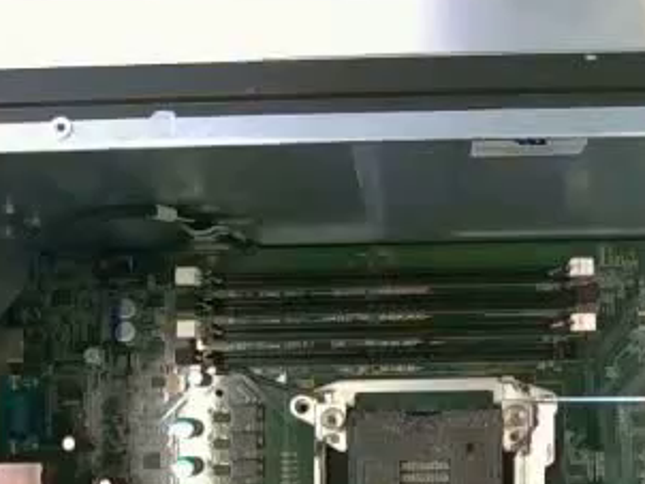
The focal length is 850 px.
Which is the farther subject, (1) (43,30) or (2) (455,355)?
(1) (43,30)

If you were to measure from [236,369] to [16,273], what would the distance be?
8.7cm

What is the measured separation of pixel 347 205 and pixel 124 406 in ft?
0.404

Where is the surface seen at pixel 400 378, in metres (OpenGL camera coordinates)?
(0.030, -0.053, -0.323)

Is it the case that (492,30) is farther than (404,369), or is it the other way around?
(492,30)

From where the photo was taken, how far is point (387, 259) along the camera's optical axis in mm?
332

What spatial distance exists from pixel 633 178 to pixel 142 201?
15.7 centimetres

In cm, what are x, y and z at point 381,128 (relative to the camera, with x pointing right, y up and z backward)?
(1.3, 2.4, -18.9)

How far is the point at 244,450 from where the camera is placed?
0.323m

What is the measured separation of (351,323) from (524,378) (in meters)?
0.070

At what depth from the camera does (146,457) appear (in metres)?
0.327

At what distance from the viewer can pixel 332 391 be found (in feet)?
1.061

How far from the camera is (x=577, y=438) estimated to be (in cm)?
31.1

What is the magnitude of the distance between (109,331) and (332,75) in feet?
0.606

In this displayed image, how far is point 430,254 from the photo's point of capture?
0.329 m

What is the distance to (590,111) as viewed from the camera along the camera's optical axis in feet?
0.606

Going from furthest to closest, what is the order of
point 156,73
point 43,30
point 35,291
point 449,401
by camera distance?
point 43,30
point 35,291
point 449,401
point 156,73

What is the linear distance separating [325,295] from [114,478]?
0.108 meters

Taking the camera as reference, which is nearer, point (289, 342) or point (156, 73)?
point (156, 73)

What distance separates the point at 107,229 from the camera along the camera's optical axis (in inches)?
12.26

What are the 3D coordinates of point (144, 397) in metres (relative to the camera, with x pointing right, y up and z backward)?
(-0.069, -0.061, -0.332)

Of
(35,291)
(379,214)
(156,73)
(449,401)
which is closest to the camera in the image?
(156,73)

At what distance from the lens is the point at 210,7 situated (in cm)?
38.2
